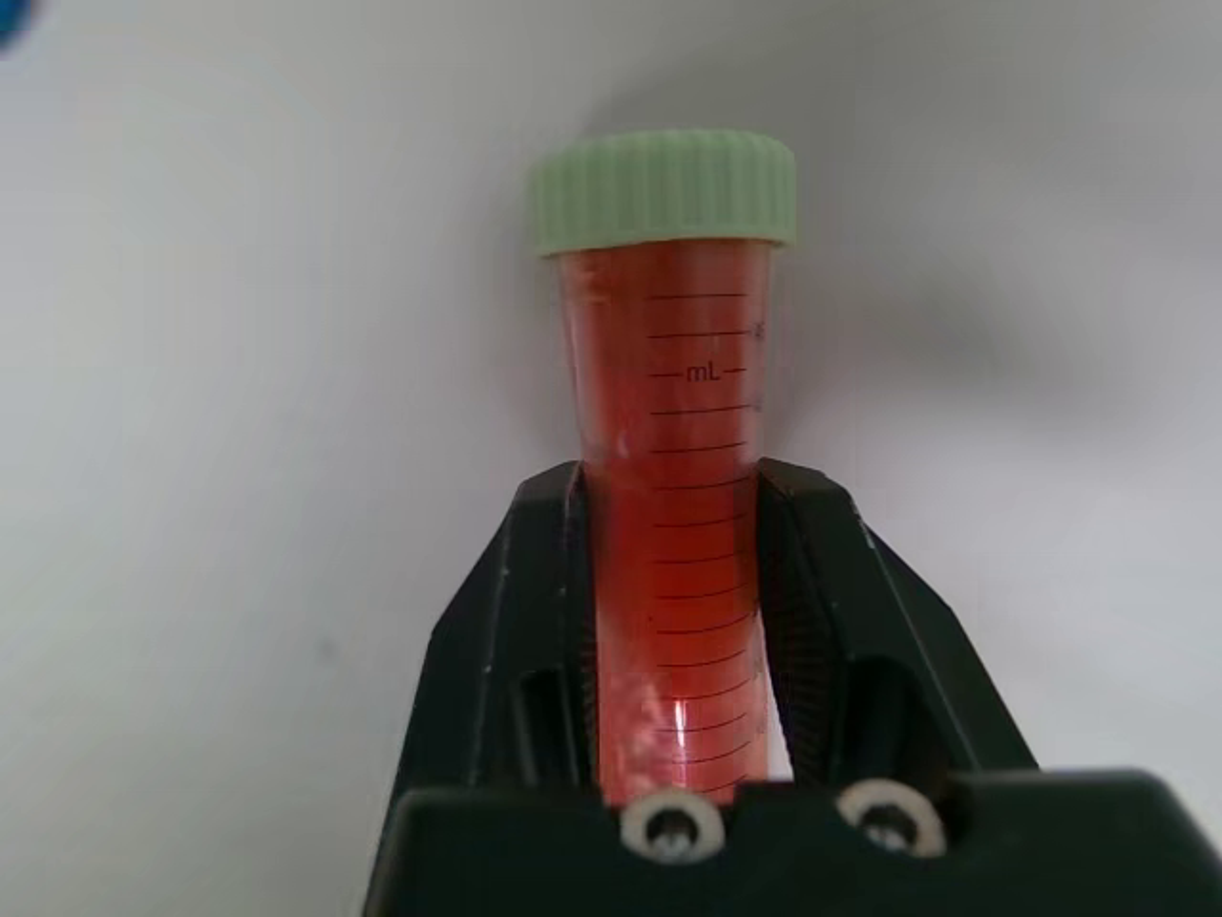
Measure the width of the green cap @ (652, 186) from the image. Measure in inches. 0.4 inches or so.
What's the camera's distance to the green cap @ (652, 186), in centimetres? I'd say 8.0 centimetres.
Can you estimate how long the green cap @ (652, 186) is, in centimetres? Somewhere around 3.1 centimetres.
